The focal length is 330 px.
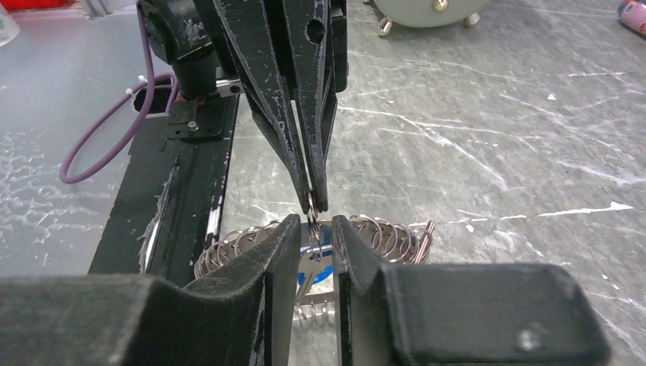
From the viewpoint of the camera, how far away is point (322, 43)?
144mm

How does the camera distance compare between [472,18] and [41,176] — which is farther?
[472,18]

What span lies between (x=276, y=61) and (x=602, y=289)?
1.120ft

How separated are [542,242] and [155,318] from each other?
14.61 inches

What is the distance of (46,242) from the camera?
33.3cm

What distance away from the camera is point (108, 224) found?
1.121ft

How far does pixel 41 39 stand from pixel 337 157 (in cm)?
59.1

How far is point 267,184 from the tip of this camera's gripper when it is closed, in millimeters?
235

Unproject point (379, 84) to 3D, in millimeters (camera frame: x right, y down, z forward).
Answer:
(74, -141, 479)

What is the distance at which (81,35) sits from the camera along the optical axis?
583mm

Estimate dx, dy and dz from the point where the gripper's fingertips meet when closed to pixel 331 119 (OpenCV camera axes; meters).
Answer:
(0.007, -0.055, 0.046)

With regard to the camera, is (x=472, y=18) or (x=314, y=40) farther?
(x=472, y=18)

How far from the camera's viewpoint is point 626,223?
333mm

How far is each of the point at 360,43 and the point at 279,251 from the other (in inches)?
20.34

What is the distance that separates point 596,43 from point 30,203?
822 mm

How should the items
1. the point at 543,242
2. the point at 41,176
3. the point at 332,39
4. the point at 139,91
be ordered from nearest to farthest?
the point at 332,39
the point at 543,242
the point at 41,176
the point at 139,91

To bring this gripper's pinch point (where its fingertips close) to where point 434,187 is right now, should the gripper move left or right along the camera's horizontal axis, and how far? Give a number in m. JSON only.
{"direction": "right", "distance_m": 0.123}

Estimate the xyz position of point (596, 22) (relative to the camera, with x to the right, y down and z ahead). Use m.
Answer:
(0.464, -0.276, 0.568)

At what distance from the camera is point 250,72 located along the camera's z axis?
14.4 centimetres

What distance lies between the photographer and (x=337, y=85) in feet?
0.65

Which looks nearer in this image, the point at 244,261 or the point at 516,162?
the point at 244,261

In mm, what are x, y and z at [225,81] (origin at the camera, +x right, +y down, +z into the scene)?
(-61, -59, 196)

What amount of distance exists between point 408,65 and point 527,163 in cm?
22.6

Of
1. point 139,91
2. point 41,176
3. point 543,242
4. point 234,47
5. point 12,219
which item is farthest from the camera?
point 139,91

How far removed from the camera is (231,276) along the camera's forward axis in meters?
0.08

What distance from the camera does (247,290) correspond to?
64 mm

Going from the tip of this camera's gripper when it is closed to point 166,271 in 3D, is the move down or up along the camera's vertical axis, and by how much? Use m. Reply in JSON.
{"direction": "down", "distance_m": 0.067}
